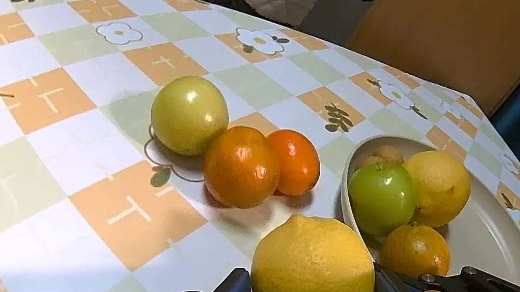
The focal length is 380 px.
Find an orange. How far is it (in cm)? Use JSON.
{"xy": [415, 252], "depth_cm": 20.5}
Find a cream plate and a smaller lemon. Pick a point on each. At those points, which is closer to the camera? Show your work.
Cream plate: pixel (506, 247), depth ≈ 31.0 cm
Smaller lemon: pixel (438, 187), depth ≈ 24.6 cm
Compare the depths: 24.6 < 31.0
Closer to the camera: smaller lemon
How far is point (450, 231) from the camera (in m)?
0.30
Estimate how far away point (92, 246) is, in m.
0.16
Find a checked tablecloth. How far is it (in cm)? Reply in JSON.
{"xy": [44, 161], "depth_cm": 17.3}
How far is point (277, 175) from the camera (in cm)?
21.0
